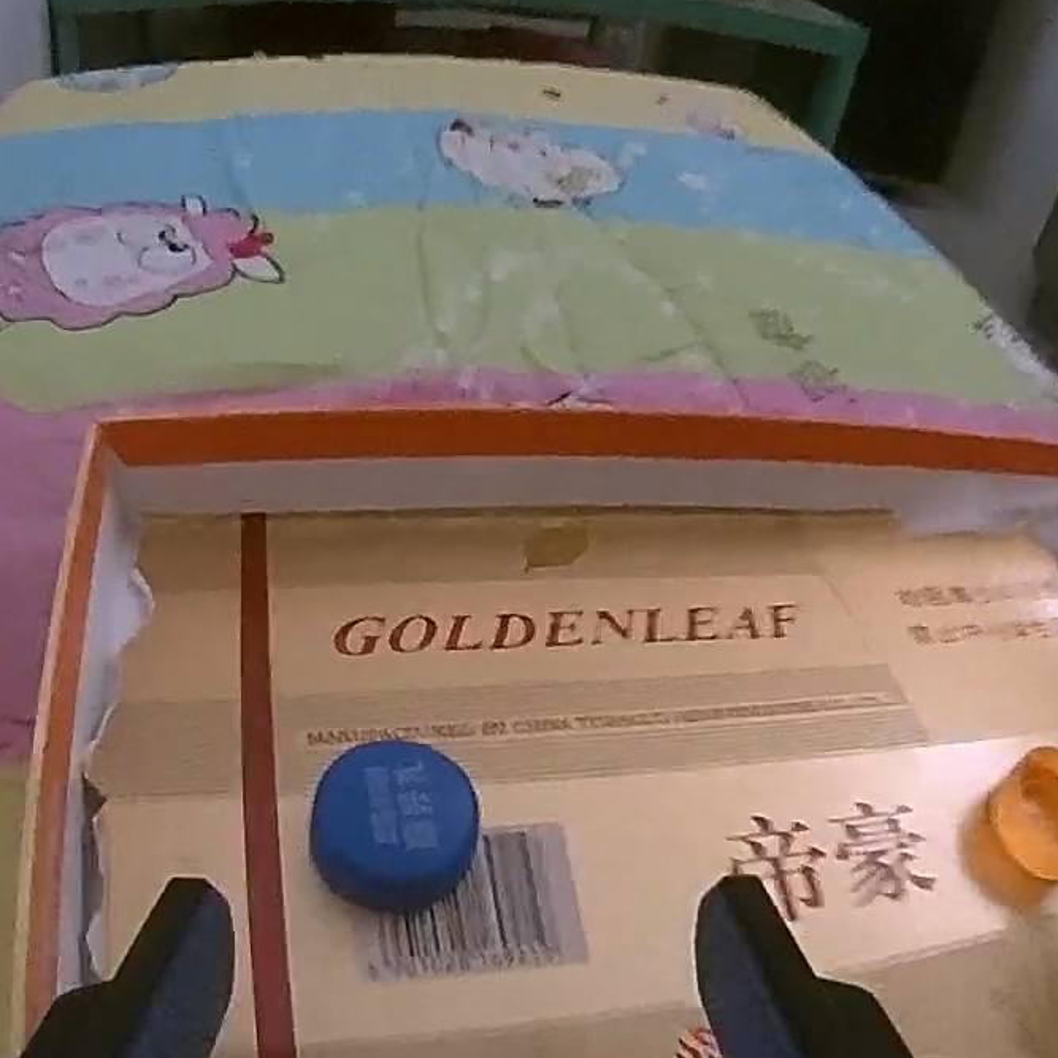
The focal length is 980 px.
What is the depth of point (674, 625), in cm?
22.9
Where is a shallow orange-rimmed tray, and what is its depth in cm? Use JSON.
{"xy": [579, 441], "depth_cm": 23.6}
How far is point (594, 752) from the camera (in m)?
0.196
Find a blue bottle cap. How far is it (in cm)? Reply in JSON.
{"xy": [397, 822], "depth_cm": 16.5}
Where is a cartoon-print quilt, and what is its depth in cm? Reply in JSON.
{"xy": [325, 295], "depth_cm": 31.7}
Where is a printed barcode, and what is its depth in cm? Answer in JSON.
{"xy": [500, 917], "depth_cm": 16.9}
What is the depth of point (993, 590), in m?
0.253
